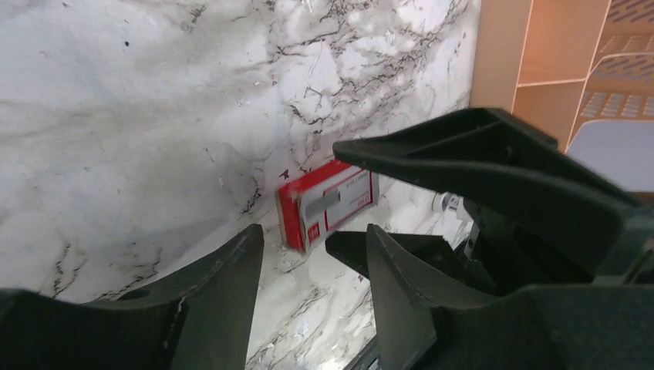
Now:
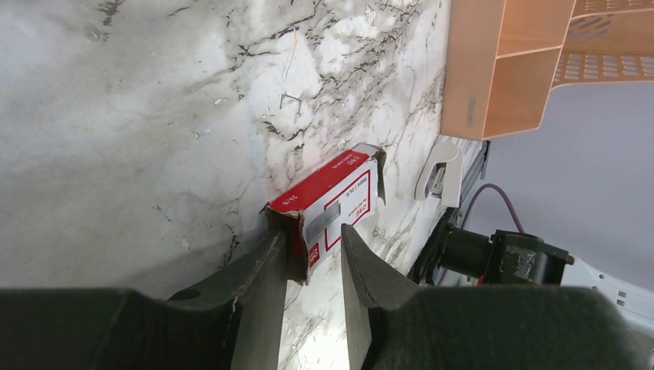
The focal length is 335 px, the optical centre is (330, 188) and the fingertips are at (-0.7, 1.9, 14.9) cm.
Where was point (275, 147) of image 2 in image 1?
[297, 127]
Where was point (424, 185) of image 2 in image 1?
[442, 198]
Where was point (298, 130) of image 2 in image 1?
[317, 118]
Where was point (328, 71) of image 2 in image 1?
[347, 76]
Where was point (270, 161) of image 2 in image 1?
[292, 137]
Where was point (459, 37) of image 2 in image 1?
[483, 65]
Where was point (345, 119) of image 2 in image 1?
[360, 118]
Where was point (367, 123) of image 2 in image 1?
[382, 126]
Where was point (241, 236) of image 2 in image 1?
[262, 190]
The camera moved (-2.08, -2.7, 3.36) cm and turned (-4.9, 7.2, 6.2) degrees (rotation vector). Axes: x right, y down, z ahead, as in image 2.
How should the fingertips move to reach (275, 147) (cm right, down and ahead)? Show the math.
Same point in image 1: (297, 127)
Lens distortion: small
Without the rotation = (297, 127) rotated by (4.9, -7.2, -6.2) degrees = (244, 102)
Disparity in y = 102 - 147 = -45 px
Pixels from centre = 102 - 188 = -86 px
Depth = (focal length * move down - pixels from centre * move ahead) / disparity = (335 * (-2.7) - (-86) * 3.36) / (-45) = (-904.5 - (-288.96)) / (-45) = -615.54 / (-45) = 13.7 cm
Right of the camera = (x - centre x) * depth / focal length = (275 - 330) * 13.7 / 335 = -2.2 cm
Down from the camera = (y - centre y) * depth / focal length = (147 - 188) * 13.7 / 335 = -1.7 cm
Offset = (right, down, depth) - fingertips = (-2.2, -1.7, 13.7) - (-0.7, 1.9, 14.9) = (-1.5, -3.6, -1.2) cm
Between the fingers? no
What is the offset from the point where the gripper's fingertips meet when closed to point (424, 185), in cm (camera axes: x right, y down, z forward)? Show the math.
Same point in image 1: (442, 198)
Lens distortion: small
Without the rotation = (442, 198) rotated by (4.9, -7.2, -6.2) degrees = (396, 160)
Disparity in x = 396 - 424 = -28 px
Pixels from centre = 396 - 330 = 66 px
Depth = (focal length * move right - pixels from centre * move ahead) / disparity = (335 * (-2.08) - 66 * 3.36) / (-28) = (-696.8 - 221.76) / (-28) = -918.56 / (-28) = 32.8 cm
Right of the camera = (x - centre x) * depth / focal length = (424 - 330) * 32.8 / 335 = 9.2 cm
Down from the camera = (y - centre y) * depth / focal length = (185 - 188) * 32.8 / 335 = -0.3 cm
Offset = (right, down, depth) - fingertips = (9.2, -0.3, 32.8) - (-0.7, 1.9, 14.9) = (9.9, -2.2, 17.9) cm
Between the fingers? no
